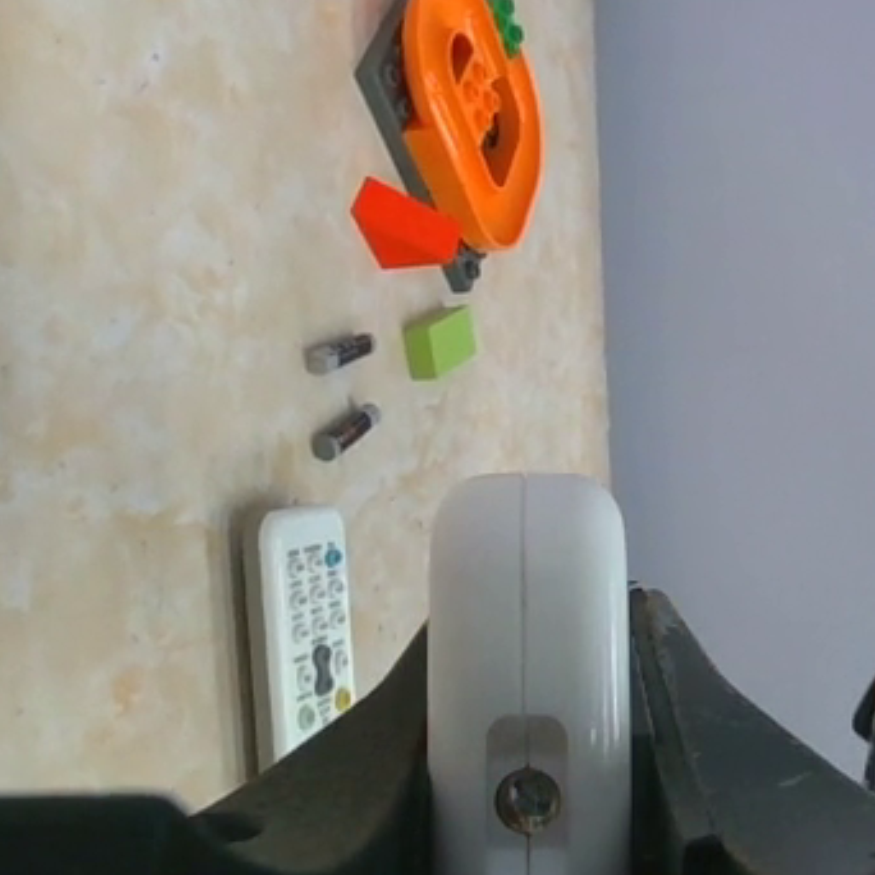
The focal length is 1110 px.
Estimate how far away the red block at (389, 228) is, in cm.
47.4
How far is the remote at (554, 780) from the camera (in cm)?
8.9
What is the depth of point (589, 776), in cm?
8.6
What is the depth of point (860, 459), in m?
0.819
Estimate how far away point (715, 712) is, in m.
0.106
